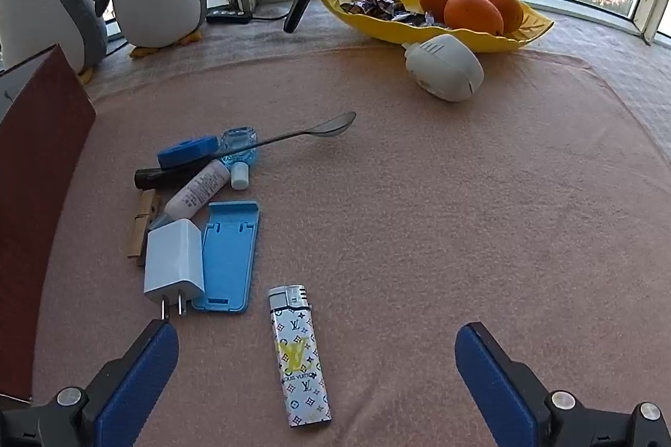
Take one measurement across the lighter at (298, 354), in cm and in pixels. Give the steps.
True size ≈ 2.2 cm
Edge pixels: (277, 359), (317, 351)
Apparent size = √((317 - 277)² + (359 - 351)²) = 41 px
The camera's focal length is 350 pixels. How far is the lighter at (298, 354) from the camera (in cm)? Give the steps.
Distance from the camera = focal length · true size / apparent size = 350 · 2.2 / 41 = 18.8 cm
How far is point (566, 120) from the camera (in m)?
0.290
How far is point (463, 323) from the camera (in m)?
0.194
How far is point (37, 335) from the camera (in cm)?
19.7
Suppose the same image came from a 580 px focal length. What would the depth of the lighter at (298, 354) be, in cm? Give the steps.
Distance from the camera = focal length · true size / apparent size = 580 · 2.2 / 41 = 31.1 cm
